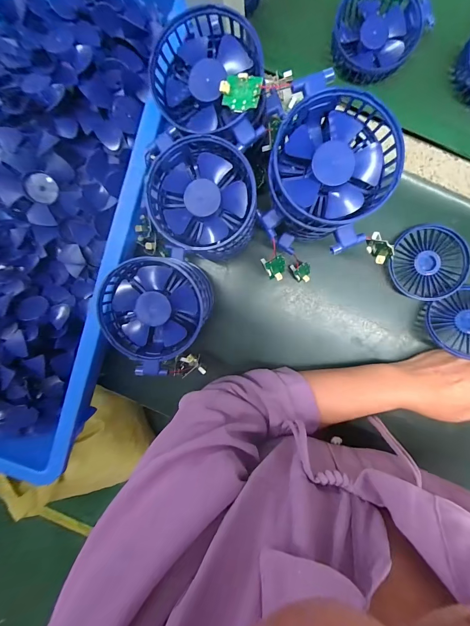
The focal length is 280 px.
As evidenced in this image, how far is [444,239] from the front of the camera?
33.3 centimetres

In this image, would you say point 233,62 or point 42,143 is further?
point 42,143

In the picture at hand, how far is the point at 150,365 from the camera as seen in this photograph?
25.4 cm

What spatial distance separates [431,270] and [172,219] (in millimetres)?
305

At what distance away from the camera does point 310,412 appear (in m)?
0.308

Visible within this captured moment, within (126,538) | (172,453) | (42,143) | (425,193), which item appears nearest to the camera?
(126,538)

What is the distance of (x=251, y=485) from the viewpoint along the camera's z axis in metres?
0.195

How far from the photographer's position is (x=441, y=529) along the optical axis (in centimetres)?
16.7

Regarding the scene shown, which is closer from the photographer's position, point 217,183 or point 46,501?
point 217,183

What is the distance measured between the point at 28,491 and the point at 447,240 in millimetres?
992

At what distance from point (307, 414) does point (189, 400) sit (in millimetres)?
129

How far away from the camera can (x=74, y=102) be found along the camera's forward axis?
282mm

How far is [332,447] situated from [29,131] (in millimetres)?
445

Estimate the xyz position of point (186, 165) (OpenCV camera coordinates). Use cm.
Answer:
(-4.3, -13.0, 24.6)

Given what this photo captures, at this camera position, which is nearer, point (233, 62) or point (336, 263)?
point (233, 62)

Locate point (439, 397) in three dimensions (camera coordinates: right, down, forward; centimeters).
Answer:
(22.7, 9.5, 31.1)

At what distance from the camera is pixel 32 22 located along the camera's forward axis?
0.293 m

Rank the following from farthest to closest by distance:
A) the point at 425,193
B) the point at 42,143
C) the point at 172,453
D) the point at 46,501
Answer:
the point at 46,501 > the point at 425,193 > the point at 42,143 > the point at 172,453

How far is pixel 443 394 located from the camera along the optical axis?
0.310 m

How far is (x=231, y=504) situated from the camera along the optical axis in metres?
0.176

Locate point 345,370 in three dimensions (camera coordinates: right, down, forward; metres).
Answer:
(0.136, 0.071, 0.344)

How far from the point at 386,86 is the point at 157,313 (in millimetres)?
372

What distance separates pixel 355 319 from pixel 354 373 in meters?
0.070
